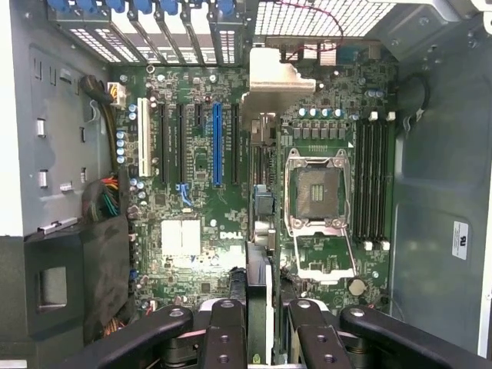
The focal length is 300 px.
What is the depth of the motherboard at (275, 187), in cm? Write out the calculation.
True span ~ 30.3 cm
Edges: (131, 192), (391, 184)
Span in the image = sqrt((391 - 131)**2 + (192 - 184)**2) = 260 px
Depth = focal length * true span / span in the image = 300 * 30.3 / 260 = 35.0 cm
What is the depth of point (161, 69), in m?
0.338
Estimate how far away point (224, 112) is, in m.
0.343
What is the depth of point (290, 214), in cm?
35.3
